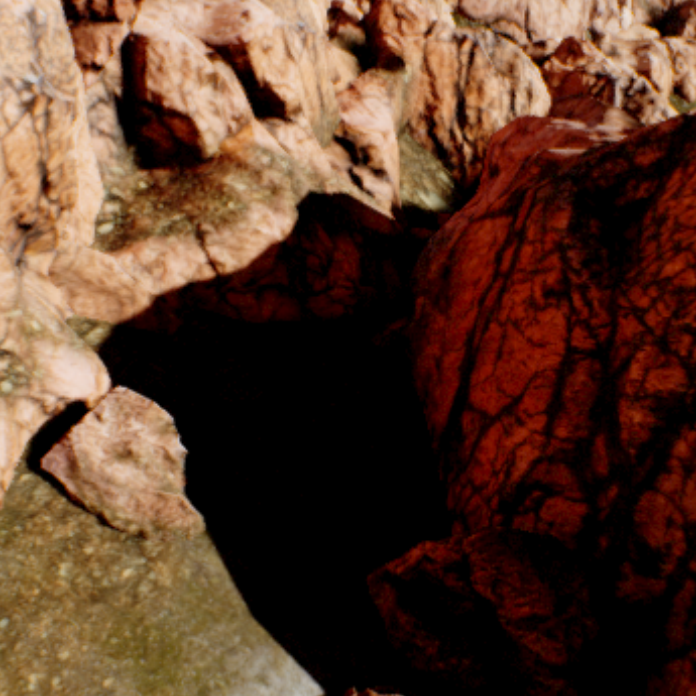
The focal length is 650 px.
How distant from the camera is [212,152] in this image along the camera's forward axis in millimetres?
22846

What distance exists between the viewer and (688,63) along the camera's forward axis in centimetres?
6000

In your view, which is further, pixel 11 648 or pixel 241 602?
pixel 241 602

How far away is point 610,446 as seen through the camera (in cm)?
1287

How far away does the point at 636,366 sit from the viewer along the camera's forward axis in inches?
494

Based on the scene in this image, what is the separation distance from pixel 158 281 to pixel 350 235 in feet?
26.4

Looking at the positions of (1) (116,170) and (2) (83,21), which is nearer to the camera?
(2) (83,21)

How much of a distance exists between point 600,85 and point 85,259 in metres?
37.2

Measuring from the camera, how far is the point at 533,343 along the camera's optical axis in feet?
48.8

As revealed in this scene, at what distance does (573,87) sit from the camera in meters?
43.0

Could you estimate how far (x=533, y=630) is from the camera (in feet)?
39.4

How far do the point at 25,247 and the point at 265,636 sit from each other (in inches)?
440

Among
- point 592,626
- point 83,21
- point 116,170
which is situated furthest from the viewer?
point 116,170

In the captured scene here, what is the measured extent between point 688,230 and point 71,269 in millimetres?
15155

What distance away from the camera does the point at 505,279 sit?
16974 millimetres

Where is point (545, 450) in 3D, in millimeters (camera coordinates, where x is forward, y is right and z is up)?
(13983, 4490, -2318)

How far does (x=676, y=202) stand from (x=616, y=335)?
3.51 metres

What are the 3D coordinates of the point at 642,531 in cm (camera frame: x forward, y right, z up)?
(1255, 612, -380)

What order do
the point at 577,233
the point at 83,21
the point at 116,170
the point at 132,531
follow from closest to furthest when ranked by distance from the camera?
1. the point at 132,531
2. the point at 577,233
3. the point at 83,21
4. the point at 116,170

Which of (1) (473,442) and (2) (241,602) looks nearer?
(2) (241,602)

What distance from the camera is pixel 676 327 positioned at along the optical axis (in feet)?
40.0

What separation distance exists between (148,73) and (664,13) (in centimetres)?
6433

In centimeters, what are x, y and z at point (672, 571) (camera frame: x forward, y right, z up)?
(1222, 661, -455)
